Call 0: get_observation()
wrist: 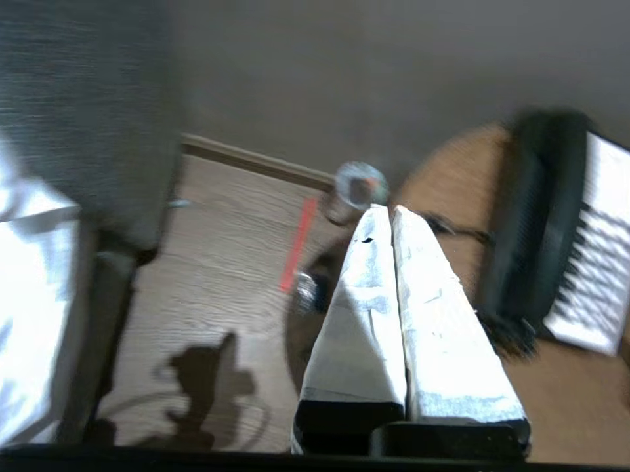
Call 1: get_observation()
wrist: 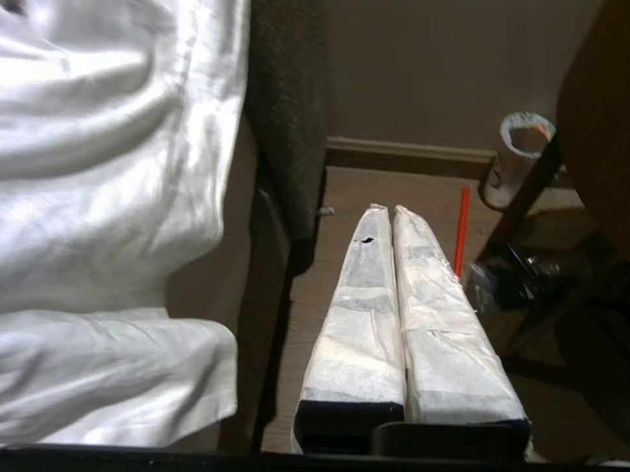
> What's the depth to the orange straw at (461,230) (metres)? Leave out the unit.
0.827
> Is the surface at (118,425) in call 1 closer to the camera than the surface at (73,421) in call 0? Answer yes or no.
Yes.
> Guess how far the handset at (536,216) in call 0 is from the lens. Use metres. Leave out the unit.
0.361
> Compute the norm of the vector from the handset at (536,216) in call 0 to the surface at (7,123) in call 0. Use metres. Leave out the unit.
0.398
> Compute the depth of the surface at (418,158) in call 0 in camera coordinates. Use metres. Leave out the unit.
0.773
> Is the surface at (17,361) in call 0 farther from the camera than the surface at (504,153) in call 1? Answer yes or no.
No.
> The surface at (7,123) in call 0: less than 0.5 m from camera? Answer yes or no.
Yes.
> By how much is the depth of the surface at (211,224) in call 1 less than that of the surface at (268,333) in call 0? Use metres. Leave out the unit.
0.677
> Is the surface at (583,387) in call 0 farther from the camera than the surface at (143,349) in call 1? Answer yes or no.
Yes.
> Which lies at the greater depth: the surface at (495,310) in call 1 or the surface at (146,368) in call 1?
surface at (495,310) in call 1
